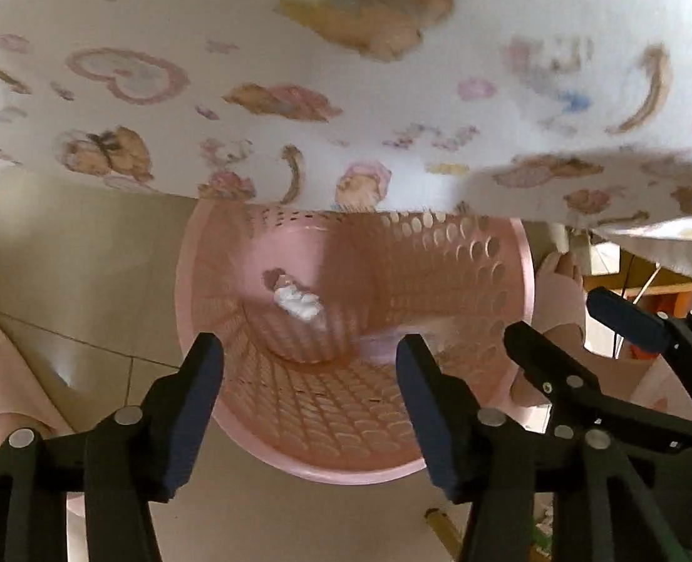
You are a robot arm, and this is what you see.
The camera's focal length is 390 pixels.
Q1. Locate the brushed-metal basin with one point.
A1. brushed-metal basin not visible

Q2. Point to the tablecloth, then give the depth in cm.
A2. <310, 44>, 6.0 centimeters

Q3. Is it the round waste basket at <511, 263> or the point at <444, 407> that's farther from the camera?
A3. round waste basket at <511, 263>

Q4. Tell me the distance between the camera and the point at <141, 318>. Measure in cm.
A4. 38.0

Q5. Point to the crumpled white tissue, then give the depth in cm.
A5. <301, 303>, 41.8 centimeters

